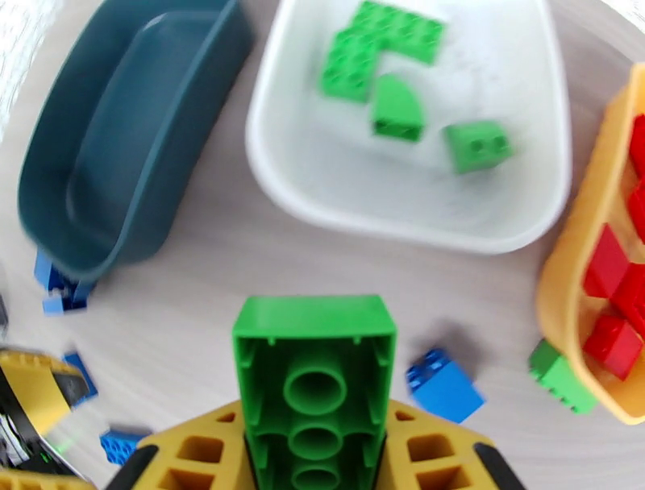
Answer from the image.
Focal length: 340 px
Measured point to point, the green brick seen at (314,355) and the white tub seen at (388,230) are 8.8cm apart.
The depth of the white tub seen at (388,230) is 14.2cm.
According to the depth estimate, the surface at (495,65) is 19.1cm from the camera.
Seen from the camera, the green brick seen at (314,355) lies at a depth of 6.3cm.
